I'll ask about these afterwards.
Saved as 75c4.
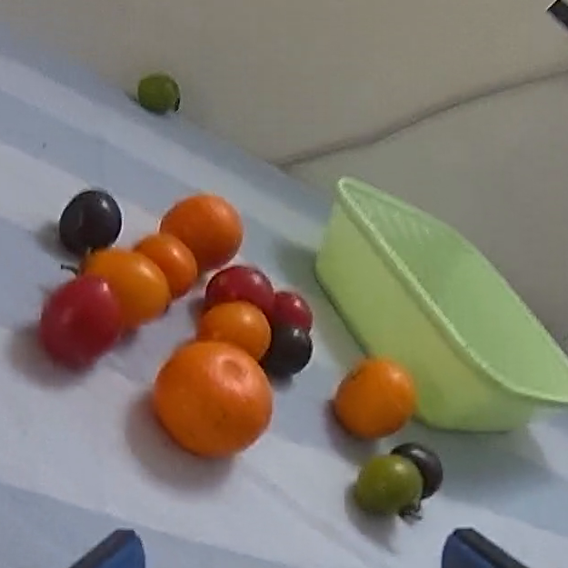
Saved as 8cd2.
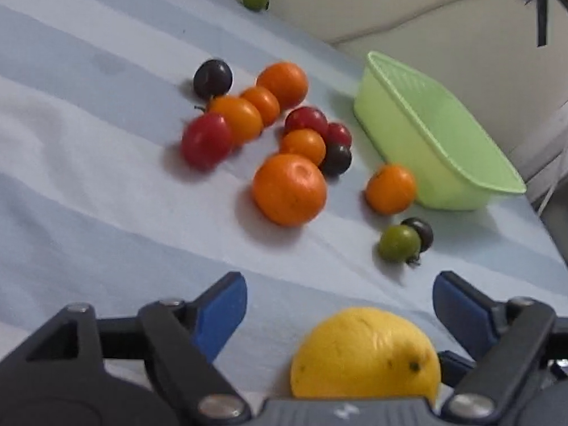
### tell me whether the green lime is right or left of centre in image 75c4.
Right.

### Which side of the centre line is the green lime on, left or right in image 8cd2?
Right.

